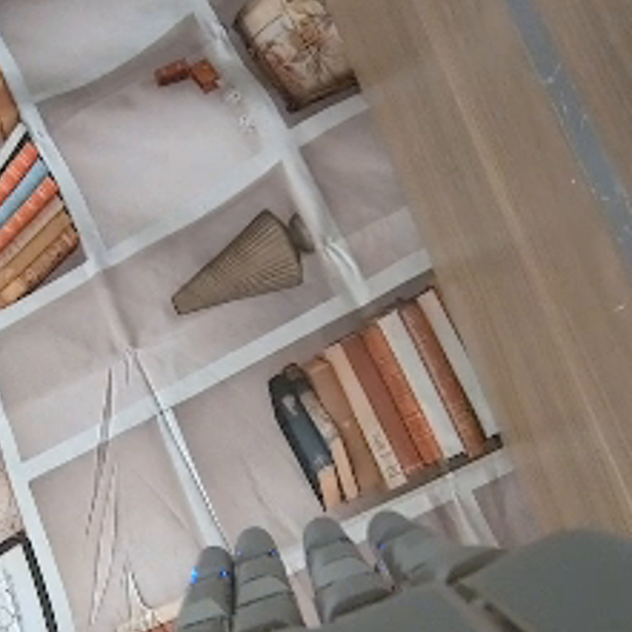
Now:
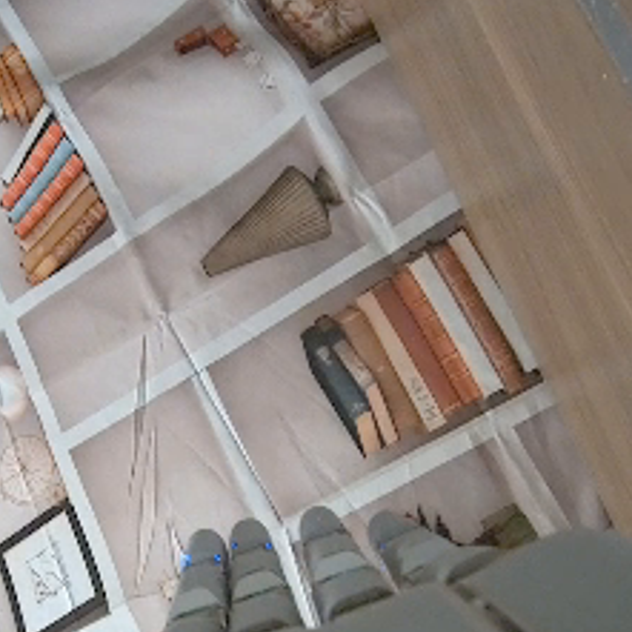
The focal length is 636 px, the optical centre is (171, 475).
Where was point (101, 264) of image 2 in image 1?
[70, 293]
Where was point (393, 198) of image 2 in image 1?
[365, 251]
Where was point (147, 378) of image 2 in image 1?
[111, 414]
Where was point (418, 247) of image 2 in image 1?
[388, 303]
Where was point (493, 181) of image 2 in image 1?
[462, 246]
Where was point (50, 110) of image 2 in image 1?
[25, 129]
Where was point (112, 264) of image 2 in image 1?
[82, 293]
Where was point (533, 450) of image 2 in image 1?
[490, 515]
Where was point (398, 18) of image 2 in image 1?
[378, 72]
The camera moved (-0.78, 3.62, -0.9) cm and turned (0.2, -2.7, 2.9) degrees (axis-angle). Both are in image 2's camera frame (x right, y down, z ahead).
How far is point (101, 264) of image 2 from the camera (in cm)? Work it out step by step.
Match in image 1: (70, 293)
Lens distortion: small, but non-square pixels can throw off triangulation
Estimated depth ≈ 64.1 cm
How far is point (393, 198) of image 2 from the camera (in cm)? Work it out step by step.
Match in image 1: (365, 251)
Lens distortion: small, but non-square pixels can throw off triangulation
Estimated depth ≈ 55.4 cm
